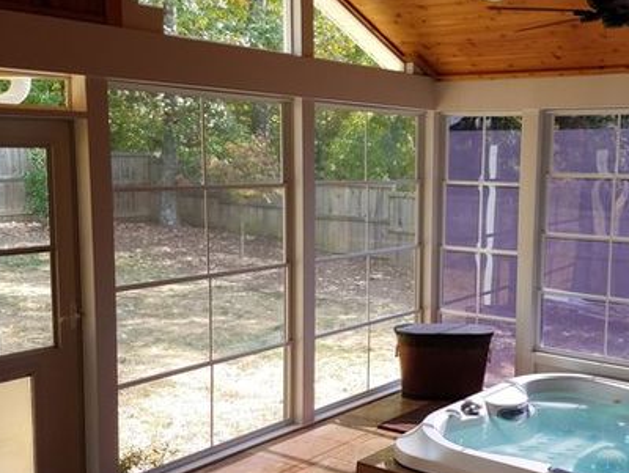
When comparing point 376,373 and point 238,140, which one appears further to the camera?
point 376,373

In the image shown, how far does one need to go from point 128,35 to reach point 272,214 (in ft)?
5.53

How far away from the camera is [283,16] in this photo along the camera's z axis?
591 cm

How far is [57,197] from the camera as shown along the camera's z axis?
4614 millimetres

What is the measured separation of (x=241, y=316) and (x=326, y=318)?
3.07ft

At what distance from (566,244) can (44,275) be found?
13.2 ft

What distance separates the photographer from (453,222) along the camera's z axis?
7.32 m

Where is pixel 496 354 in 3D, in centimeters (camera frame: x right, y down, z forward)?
(157, 102, 715)

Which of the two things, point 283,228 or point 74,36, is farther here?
point 283,228

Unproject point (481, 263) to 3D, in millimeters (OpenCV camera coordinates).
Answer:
(1447, 231, 7155)

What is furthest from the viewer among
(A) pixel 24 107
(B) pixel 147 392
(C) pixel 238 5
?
(C) pixel 238 5

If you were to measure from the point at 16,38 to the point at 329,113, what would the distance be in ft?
8.29

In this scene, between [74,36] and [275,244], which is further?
[275,244]

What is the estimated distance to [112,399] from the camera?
485cm

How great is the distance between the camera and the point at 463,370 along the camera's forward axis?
6.45 metres

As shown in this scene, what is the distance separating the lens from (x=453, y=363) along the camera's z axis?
644 cm

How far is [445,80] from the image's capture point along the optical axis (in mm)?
7047

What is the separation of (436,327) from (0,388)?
10.9ft

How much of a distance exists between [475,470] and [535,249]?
2.60m

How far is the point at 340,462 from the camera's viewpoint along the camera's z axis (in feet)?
17.7

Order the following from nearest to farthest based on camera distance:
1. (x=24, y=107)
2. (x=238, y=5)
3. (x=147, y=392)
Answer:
(x=24, y=107)
(x=147, y=392)
(x=238, y=5)

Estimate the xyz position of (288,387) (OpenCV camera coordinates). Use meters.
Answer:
(-0.18, 1.09, 6.11)

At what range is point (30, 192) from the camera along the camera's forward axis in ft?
14.9
